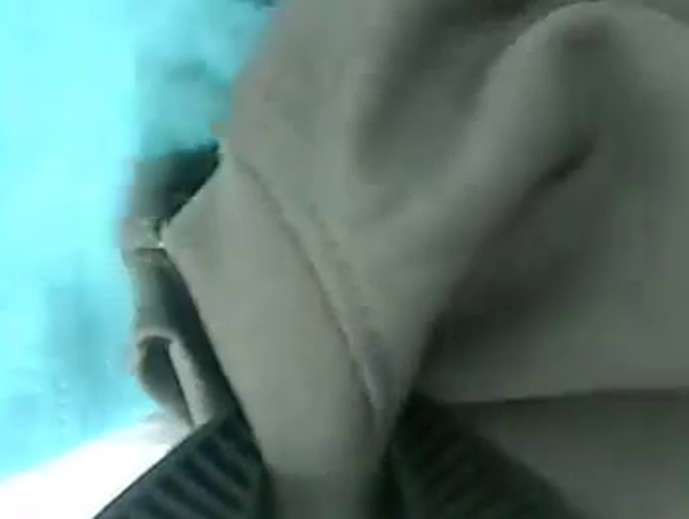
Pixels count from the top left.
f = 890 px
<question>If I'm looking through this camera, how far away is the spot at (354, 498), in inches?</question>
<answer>4.5 in.</answer>
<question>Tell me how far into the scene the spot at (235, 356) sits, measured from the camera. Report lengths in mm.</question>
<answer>118 mm.</answer>
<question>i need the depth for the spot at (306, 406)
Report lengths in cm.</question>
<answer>11.3 cm.</answer>
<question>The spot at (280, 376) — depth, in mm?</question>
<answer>114 mm.</answer>
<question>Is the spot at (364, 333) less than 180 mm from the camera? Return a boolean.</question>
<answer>True</answer>
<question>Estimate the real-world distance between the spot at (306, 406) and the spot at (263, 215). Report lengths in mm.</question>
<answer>26 mm.</answer>
